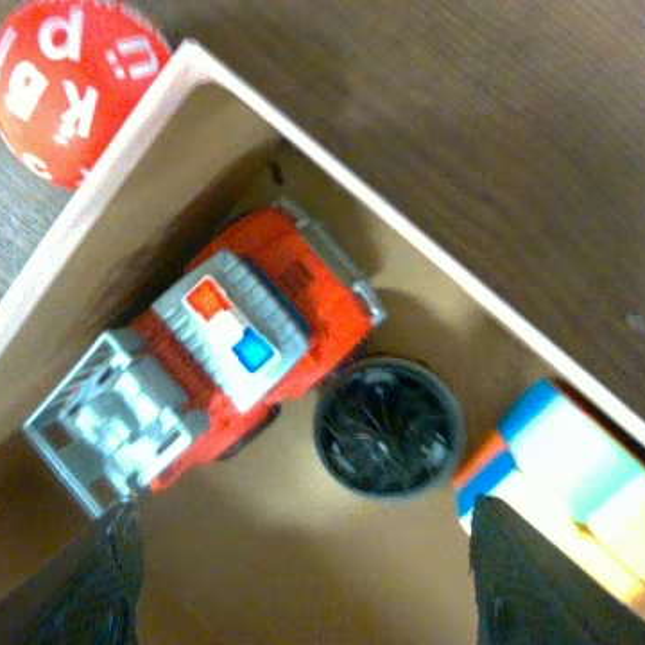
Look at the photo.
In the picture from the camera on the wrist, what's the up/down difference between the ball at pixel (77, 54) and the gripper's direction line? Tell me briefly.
72 millimetres up.
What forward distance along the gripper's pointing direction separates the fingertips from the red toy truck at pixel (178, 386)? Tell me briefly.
Close to 70 millimetres.
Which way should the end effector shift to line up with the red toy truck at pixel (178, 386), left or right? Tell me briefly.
Going by the photo, left.
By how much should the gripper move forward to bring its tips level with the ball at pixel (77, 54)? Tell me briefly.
Estimated 118 millimetres.
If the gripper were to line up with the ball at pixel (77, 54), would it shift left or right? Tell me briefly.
left
